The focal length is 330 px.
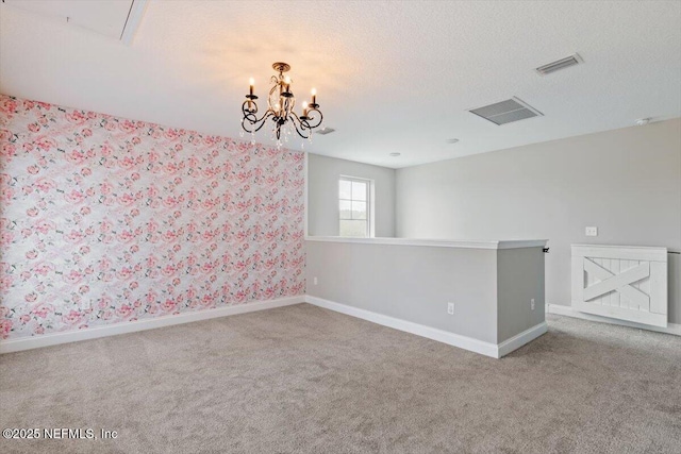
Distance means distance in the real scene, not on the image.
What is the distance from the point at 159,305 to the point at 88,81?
2.56 m

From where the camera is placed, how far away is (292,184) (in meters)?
5.40

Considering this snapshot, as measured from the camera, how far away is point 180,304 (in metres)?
4.30

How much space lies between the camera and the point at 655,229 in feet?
13.0

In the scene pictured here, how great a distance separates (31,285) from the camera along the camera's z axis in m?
3.38

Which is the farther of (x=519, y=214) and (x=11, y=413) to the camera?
(x=519, y=214)

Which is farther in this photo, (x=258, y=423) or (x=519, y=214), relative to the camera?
(x=519, y=214)

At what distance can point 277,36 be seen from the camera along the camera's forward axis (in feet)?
7.32

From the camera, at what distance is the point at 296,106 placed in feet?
11.7

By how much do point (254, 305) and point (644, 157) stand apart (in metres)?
5.41

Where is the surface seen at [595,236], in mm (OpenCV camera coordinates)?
(3382, 127, 4434)

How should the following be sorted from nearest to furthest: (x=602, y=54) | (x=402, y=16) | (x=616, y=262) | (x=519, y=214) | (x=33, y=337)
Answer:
(x=402, y=16) → (x=602, y=54) → (x=33, y=337) → (x=616, y=262) → (x=519, y=214)

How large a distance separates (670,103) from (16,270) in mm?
6728

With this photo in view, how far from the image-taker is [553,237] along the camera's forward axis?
15.7 ft

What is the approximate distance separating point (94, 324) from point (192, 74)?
9.67 feet

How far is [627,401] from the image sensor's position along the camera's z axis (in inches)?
90.7

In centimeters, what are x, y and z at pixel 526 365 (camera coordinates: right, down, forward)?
(161, 120, 290)

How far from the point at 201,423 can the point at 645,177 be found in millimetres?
5293

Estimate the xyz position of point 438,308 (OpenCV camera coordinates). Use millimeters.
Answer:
(1053, 877, 3574)

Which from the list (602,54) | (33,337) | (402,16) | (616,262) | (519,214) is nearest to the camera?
(402,16)

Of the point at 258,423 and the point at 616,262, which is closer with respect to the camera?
the point at 258,423

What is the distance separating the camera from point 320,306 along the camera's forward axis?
16.9 ft

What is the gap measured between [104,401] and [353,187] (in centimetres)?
493
